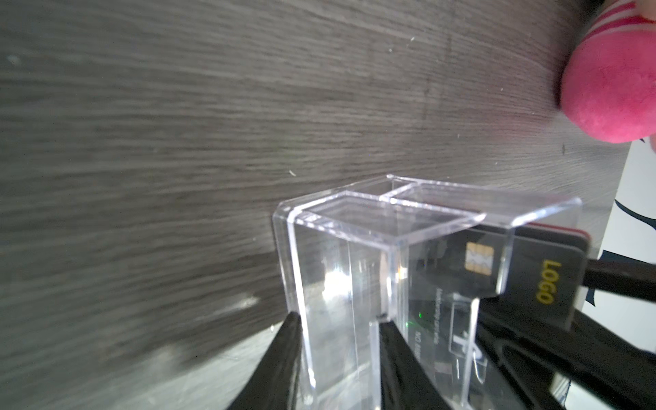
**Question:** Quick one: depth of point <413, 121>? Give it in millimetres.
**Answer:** It's 116 millimetres away.

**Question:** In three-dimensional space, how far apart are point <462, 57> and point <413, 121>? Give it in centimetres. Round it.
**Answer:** About 5 centimetres, straight-line.

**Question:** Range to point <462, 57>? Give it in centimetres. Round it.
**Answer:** Its depth is about 13 centimetres.

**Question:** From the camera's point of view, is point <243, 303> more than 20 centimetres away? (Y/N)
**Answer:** N

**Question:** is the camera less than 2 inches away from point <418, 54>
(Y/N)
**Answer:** N

